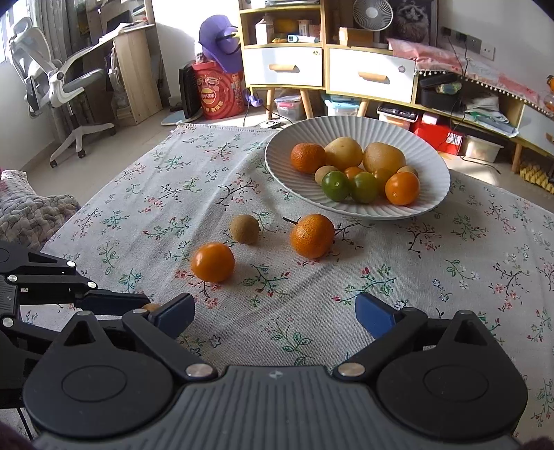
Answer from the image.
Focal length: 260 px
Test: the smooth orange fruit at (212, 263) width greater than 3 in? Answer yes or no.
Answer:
no
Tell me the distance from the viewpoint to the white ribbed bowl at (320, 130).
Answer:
32.3 cm
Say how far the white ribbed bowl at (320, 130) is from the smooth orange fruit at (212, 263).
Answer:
23.4 cm
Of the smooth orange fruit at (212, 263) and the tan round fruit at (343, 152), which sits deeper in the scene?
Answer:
the tan round fruit
